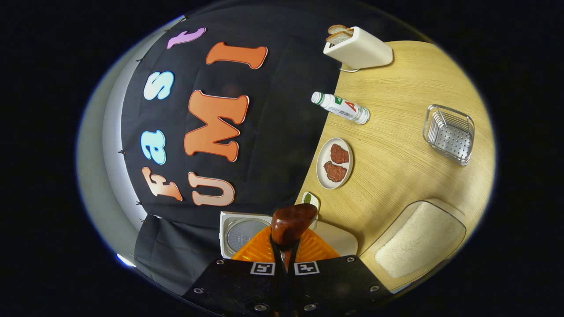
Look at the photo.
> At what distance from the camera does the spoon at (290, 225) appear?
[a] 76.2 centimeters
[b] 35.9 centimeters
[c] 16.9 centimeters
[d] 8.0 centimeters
d
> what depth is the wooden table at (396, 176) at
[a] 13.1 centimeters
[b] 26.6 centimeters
b
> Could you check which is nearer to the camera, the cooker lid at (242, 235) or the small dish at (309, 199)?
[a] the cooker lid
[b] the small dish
a
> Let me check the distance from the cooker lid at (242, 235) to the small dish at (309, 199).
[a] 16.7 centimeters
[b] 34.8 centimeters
b
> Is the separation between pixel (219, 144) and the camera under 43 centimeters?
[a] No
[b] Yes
a
